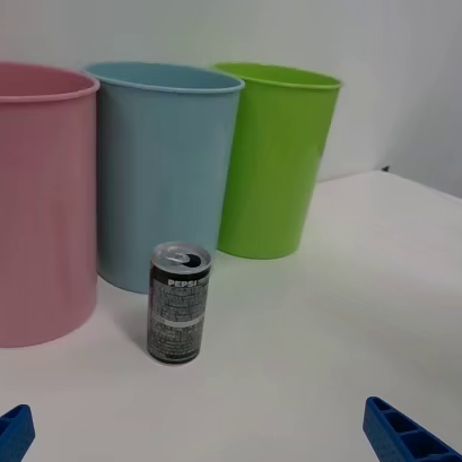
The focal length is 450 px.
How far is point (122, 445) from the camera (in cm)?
33.3
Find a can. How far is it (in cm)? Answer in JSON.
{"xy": [177, 304], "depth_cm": 37.5}
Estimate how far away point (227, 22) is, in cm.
56.5
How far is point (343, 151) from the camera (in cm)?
86.8
